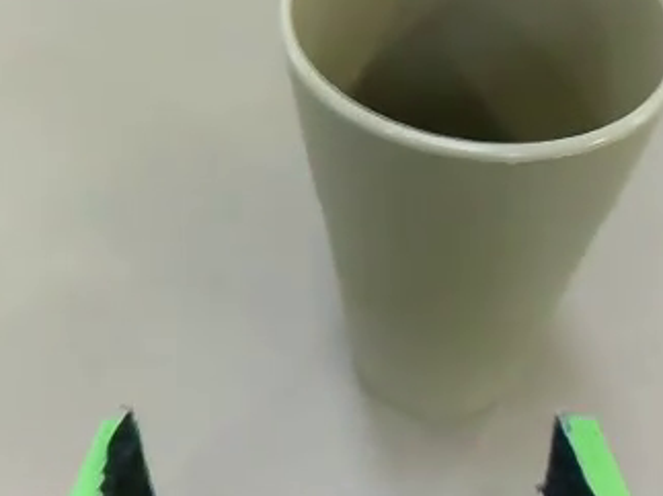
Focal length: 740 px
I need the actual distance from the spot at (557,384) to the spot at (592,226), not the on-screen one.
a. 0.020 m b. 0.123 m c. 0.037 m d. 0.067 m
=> b
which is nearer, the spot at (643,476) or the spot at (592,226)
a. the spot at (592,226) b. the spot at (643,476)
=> a
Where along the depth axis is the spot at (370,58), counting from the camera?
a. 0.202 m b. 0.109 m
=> a
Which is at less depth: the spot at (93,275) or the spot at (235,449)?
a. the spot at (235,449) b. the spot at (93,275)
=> a
